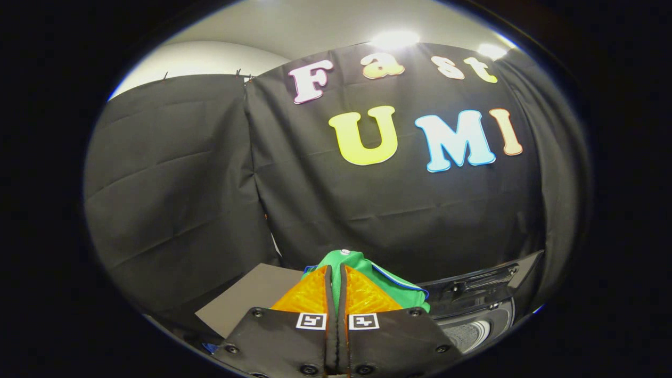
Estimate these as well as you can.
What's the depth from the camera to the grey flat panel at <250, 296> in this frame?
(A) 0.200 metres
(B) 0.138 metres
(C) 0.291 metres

C

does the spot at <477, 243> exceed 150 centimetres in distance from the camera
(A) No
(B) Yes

A

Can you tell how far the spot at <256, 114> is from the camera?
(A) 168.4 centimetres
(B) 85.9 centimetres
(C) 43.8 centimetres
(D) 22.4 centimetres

B

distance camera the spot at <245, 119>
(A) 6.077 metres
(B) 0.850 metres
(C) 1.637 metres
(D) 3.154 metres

B

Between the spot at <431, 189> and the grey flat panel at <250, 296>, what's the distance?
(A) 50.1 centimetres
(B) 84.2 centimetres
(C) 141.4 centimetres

B

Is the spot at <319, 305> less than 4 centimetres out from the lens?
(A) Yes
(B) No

B

